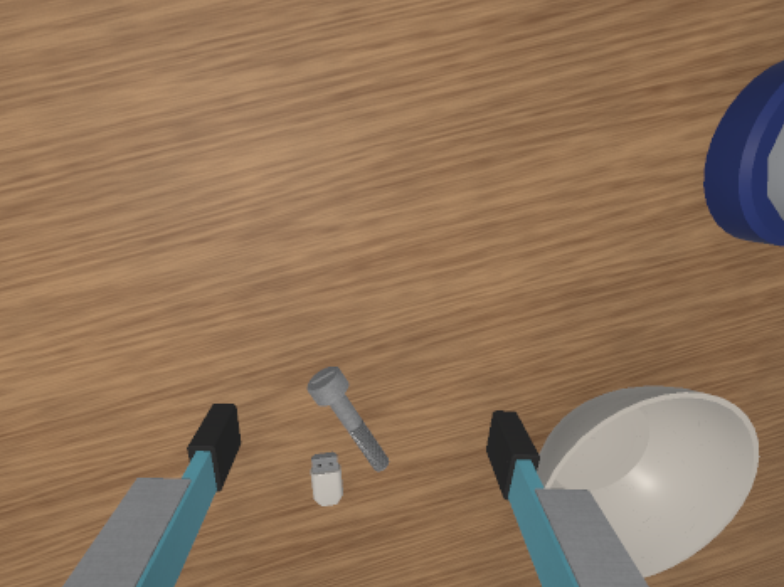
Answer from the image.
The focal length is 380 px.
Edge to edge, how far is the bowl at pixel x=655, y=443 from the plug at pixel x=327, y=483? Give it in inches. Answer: 4.0
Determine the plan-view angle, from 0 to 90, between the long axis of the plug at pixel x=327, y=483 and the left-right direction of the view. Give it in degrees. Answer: 88
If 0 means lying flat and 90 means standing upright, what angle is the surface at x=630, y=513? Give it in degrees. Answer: 49
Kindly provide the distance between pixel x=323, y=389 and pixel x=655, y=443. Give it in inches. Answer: 8.3
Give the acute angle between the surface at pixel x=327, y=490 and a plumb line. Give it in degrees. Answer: 90
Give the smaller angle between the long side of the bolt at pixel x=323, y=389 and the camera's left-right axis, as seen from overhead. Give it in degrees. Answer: 63
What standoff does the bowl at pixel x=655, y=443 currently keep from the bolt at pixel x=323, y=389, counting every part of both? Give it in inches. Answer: 3.0
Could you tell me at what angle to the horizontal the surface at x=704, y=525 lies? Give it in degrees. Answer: 72
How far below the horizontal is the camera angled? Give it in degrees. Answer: 69
